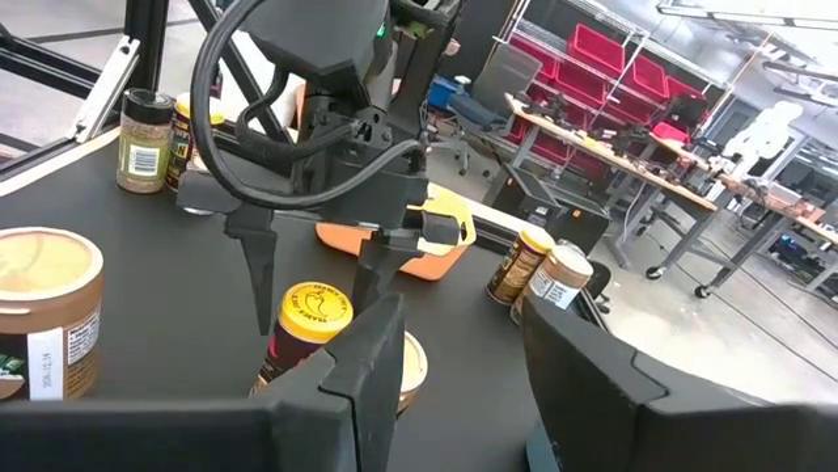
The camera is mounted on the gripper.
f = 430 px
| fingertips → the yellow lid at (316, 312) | 19 centimeters |
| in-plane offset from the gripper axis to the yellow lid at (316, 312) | 8 centimeters left and 9 centimeters down |
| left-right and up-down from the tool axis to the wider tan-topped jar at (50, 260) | 21 centimeters left and 4 centimeters down |
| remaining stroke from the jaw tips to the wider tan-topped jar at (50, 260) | 11 centimeters |
